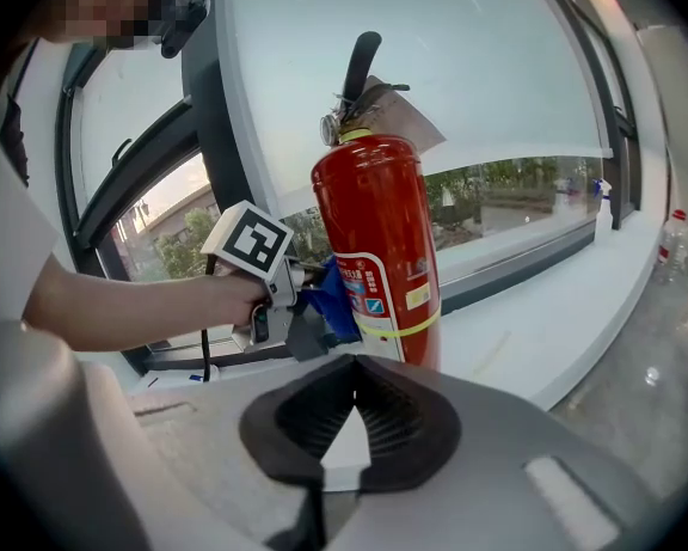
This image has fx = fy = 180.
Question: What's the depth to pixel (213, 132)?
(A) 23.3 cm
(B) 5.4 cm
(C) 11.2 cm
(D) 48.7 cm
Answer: A

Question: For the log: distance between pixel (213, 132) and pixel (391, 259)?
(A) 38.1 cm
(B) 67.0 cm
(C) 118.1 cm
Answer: A

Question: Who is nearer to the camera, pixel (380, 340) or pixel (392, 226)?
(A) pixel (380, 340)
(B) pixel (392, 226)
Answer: B

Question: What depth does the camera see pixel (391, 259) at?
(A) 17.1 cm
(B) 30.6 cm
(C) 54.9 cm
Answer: A

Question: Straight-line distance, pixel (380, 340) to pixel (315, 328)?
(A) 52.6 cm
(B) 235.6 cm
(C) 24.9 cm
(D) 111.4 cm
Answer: C

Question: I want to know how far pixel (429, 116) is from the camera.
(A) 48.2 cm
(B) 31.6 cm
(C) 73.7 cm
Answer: B

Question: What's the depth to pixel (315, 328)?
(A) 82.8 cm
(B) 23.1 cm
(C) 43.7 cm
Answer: C

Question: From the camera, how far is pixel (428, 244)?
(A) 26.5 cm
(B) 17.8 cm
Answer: B

